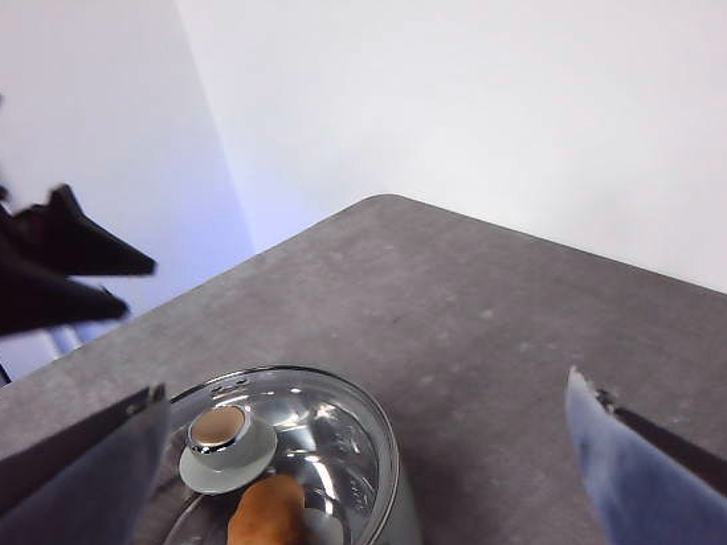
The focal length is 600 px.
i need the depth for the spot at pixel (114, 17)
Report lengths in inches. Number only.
48.7

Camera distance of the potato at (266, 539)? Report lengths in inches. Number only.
2.3

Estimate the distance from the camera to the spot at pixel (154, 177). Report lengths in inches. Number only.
56.3

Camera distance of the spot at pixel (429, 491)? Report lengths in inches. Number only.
3.4

